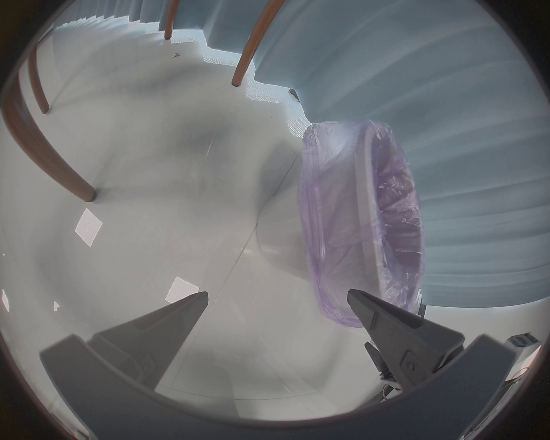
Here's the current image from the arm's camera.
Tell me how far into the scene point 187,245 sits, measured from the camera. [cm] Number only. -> 23.8
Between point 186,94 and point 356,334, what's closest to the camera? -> point 186,94
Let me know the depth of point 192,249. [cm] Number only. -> 24.2
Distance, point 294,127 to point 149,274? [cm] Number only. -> 50.4
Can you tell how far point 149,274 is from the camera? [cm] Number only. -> 20.0
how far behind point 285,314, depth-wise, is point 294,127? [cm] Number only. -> 6.1
